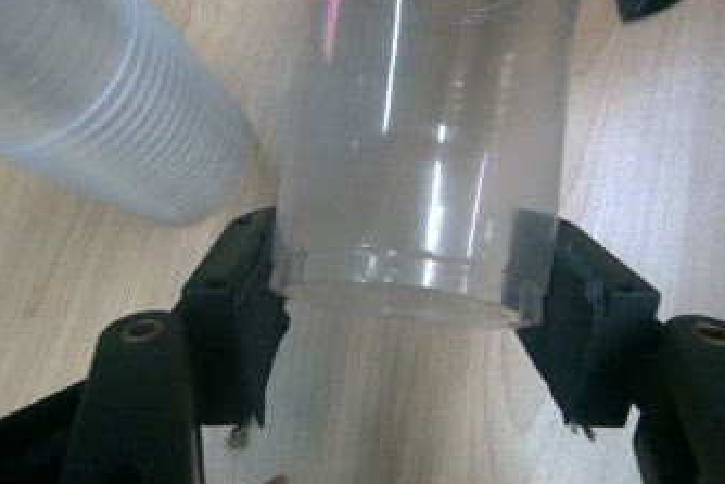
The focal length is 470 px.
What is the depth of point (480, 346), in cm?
18.3
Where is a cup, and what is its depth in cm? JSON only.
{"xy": [422, 168], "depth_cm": 7.8}
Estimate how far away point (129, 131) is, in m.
0.145
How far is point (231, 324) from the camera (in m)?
0.074
